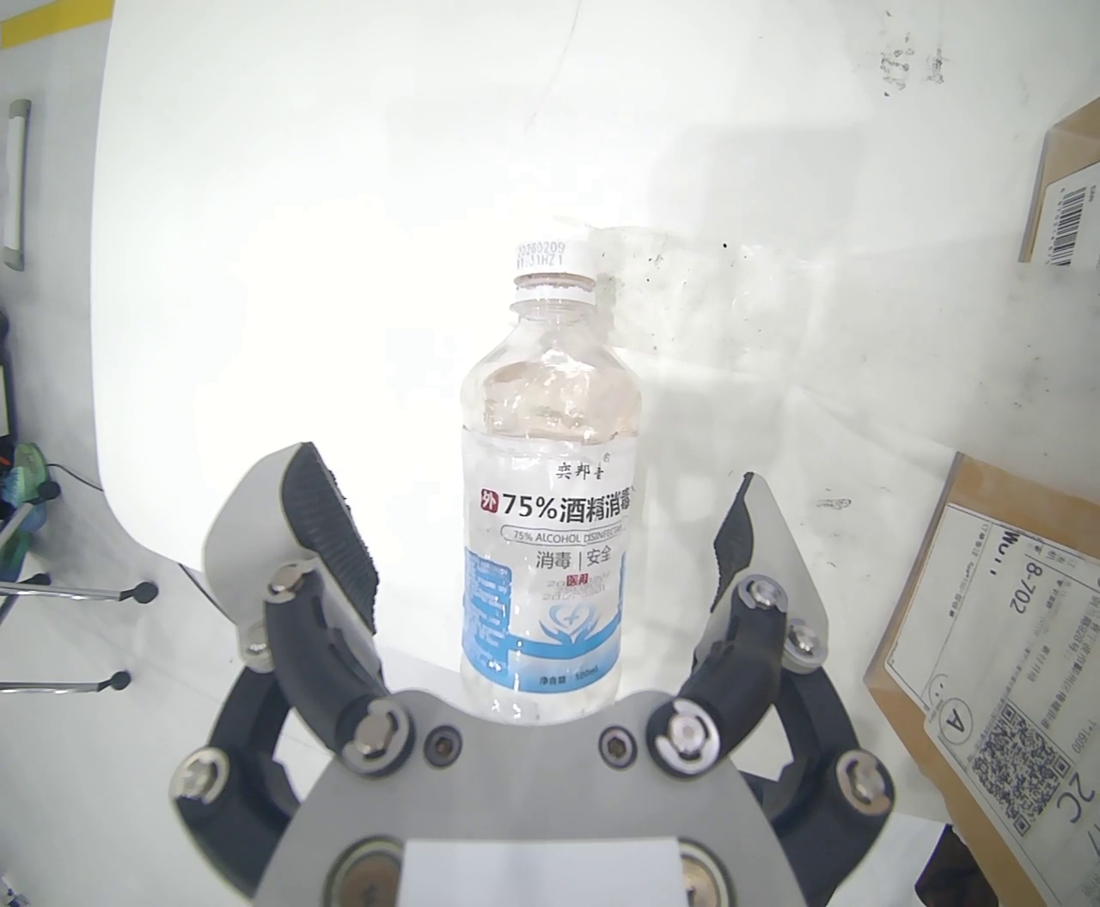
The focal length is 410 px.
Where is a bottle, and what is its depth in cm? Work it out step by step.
Location: (552, 407)
Edge pixels: (464, 480), (632, 480)
Span in pixels = 632 − 464 = 168 px
Real span ≈ 5.7 cm
Depth = focal length × real span ÷ span in pixels = 410 × 5.7 ÷ 168 = 13.9 cm
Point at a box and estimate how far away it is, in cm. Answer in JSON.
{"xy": [952, 653], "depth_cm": 12.8}
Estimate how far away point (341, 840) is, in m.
0.05
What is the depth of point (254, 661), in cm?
7.8
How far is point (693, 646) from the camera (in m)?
0.19
